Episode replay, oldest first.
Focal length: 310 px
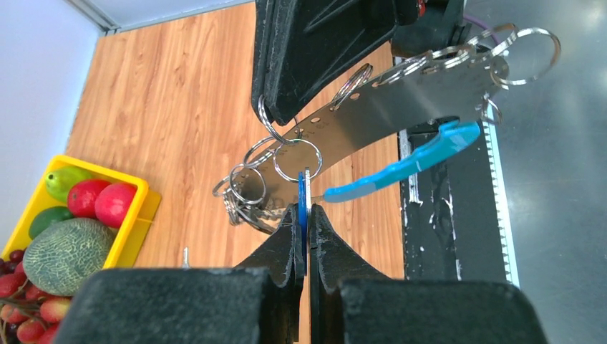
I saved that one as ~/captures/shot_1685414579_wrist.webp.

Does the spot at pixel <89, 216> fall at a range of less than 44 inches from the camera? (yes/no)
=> Yes.
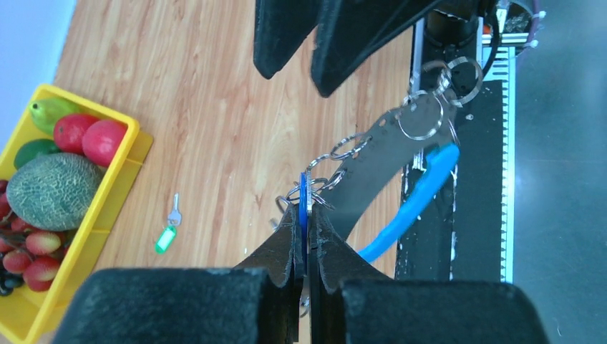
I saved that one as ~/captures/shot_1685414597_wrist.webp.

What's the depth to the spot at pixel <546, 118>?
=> 15.0 inches.
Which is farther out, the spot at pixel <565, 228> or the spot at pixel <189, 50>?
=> The spot at pixel <189, 50>.
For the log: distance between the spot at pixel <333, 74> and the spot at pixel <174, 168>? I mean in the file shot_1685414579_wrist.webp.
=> 20.0 inches.
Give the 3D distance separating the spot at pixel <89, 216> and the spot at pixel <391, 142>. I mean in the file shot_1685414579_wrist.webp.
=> 20.6 inches.
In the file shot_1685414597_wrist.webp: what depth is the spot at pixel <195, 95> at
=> 21.0 inches.
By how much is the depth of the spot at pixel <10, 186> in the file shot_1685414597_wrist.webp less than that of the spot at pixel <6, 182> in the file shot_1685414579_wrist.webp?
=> 6.5 inches.
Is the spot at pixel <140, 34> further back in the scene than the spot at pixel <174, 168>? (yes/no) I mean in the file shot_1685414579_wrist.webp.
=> Yes.
